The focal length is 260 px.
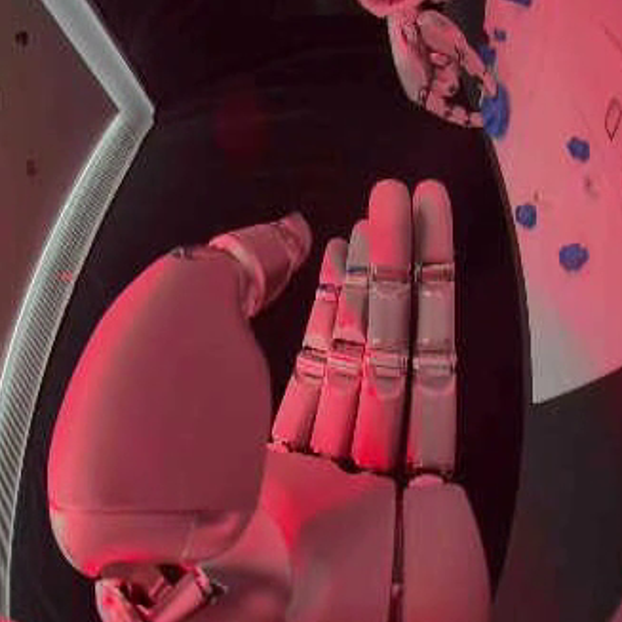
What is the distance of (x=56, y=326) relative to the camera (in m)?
0.830

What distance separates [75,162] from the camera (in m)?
1.006

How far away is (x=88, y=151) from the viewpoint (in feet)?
3.611

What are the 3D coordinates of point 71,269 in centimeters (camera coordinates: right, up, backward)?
(-122.1, 17.1, -93.4)

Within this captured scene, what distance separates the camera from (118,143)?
1.290 m

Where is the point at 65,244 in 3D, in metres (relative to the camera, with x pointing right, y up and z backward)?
(-1.268, 0.282, -0.919)

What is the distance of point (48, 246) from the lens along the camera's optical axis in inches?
33.02

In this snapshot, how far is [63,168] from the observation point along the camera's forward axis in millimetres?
932

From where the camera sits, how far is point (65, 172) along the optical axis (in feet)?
3.102

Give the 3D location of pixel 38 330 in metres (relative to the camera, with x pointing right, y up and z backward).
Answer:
(-1.249, -0.085, -0.750)

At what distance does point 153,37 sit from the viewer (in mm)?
1185

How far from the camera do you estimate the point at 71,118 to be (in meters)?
0.956
